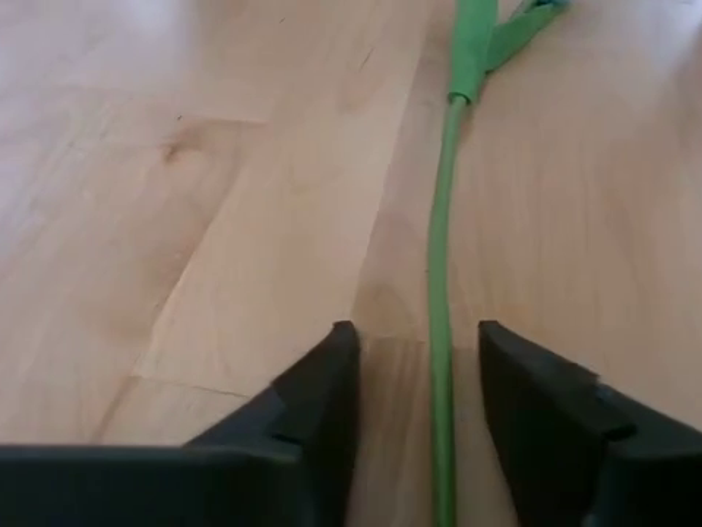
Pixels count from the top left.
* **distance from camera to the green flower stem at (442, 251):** 12.1 centimeters.
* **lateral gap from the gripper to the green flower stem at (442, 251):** 0.8 centimeters to the right.
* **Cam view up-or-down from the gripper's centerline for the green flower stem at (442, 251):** Up.
